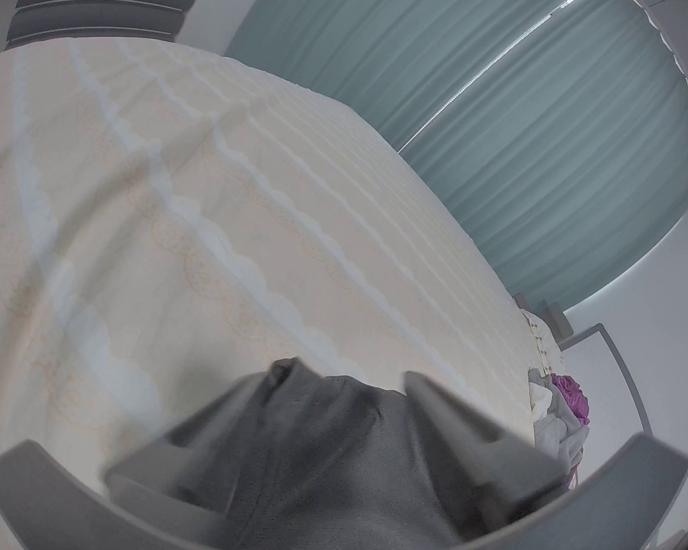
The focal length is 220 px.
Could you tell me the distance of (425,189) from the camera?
0.846 meters

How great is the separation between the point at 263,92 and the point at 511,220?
1.441 metres

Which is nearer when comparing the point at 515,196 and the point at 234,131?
the point at 234,131

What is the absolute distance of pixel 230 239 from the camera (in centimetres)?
11.7

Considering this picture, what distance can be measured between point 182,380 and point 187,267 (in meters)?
0.052

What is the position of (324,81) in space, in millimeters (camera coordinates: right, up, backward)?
(-115, 1206, -1092)

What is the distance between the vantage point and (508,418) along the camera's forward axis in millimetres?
252

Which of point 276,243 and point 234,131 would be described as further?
point 234,131

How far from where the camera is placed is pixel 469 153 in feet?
3.456

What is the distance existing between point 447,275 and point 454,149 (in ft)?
3.614

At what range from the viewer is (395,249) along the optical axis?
0.857 feet

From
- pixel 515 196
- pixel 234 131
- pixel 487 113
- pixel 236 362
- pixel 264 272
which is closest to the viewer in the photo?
pixel 236 362

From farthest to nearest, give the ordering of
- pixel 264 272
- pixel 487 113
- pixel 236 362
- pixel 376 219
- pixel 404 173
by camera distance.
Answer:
1. pixel 487 113
2. pixel 404 173
3. pixel 376 219
4. pixel 264 272
5. pixel 236 362

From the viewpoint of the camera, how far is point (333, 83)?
3.551 ft

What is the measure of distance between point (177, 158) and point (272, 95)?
0.303m

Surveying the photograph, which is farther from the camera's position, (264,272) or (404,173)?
(404,173)

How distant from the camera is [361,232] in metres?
0.228

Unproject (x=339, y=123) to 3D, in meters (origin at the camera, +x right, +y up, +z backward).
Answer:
(-0.008, 0.402, -0.512)

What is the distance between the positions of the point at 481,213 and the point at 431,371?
1.345 metres

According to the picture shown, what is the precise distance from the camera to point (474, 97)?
2.892ft

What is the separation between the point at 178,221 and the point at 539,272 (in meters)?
1.818

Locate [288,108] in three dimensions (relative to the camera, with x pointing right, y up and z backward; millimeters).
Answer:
(-93, 285, -314)

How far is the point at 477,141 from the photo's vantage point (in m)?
1.002
